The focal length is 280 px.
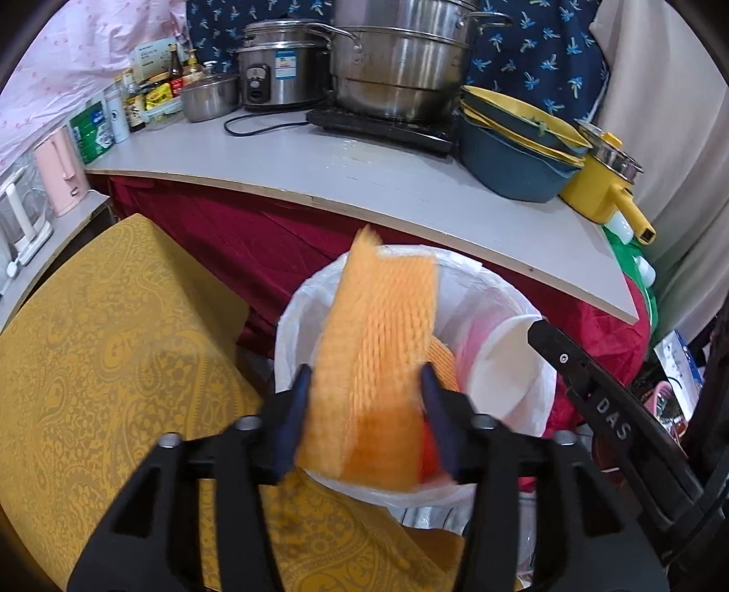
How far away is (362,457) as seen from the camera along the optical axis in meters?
0.111

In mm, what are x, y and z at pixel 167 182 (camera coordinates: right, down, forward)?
(-423, -241, 453)

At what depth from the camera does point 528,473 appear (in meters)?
0.060

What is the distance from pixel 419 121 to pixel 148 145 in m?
0.666

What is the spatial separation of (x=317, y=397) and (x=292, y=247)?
51.3 centimetres

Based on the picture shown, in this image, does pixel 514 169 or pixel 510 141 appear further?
pixel 514 169

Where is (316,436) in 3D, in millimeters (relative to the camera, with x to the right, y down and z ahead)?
(-21, 59, 107)

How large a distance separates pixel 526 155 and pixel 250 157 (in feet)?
1.395

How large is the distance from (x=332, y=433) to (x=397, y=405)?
1.24 inches

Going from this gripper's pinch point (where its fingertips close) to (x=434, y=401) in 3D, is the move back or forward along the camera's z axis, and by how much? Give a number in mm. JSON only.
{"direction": "back", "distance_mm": 35}

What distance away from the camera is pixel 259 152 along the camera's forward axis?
0.409m

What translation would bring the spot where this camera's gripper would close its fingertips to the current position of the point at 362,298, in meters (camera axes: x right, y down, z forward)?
(-0.001, -0.034, 0.015)

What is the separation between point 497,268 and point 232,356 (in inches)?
12.42

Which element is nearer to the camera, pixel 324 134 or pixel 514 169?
pixel 514 169

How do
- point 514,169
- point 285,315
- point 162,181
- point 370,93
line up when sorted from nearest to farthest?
point 285,315 < point 514,169 < point 370,93 < point 162,181

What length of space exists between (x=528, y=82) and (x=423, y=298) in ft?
2.353

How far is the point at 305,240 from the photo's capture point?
52.8 centimetres

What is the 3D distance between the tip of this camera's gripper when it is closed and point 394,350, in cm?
1.6

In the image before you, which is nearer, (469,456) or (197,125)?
(469,456)

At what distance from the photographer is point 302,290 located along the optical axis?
24.8 cm

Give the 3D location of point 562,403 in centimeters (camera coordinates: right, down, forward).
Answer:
(52.0, 28.5, 56.7)

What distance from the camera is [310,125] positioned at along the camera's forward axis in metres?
0.504

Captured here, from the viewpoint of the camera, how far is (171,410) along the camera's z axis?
182 millimetres

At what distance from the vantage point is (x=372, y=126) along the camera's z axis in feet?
1.407

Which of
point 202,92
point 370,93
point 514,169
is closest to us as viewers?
point 514,169

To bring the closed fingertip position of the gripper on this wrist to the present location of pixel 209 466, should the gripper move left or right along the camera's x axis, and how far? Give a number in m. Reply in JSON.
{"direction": "left", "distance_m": 0.045}

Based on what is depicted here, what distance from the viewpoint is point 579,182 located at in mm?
379
